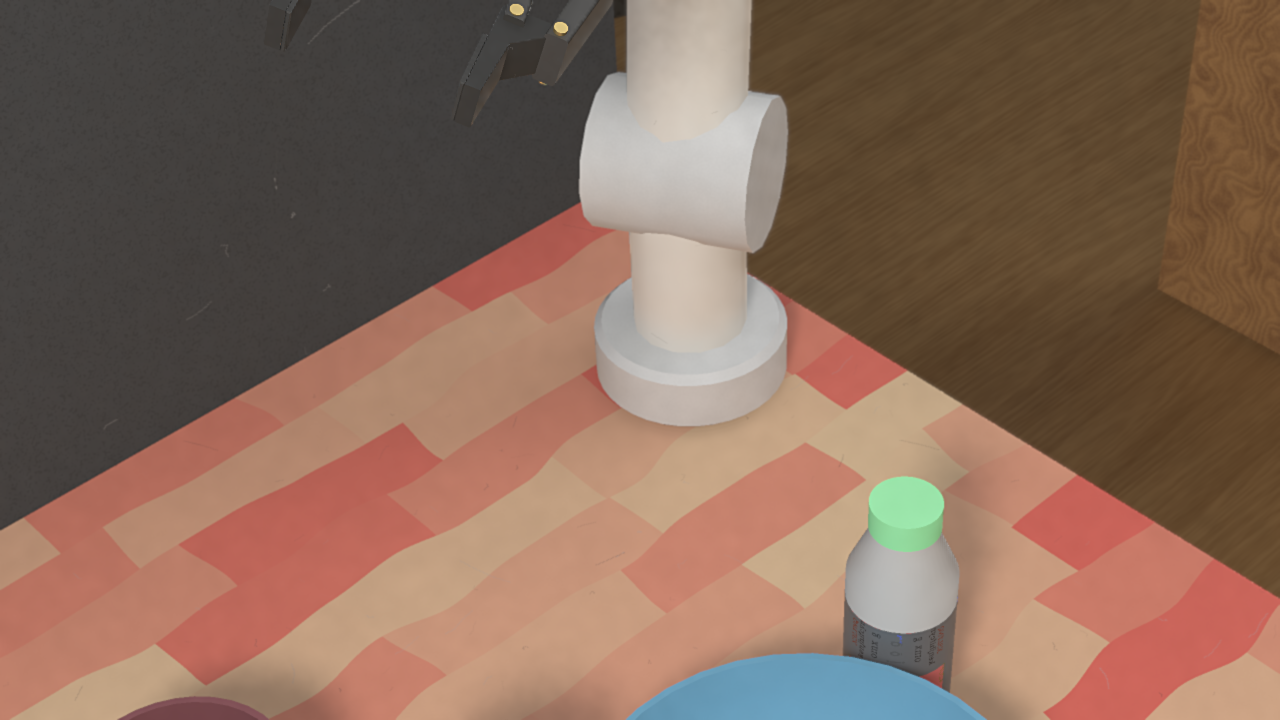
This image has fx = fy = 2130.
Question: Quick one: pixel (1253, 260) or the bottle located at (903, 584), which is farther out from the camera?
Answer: pixel (1253, 260)

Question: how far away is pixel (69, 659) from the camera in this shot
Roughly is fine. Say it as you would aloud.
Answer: ninety-eight centimetres

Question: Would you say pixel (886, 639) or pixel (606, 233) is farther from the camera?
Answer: pixel (606, 233)

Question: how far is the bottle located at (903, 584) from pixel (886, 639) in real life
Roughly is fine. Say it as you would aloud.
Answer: three centimetres

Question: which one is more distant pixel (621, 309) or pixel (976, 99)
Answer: pixel (976, 99)

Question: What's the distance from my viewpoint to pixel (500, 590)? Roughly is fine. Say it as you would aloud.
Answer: one hundred centimetres

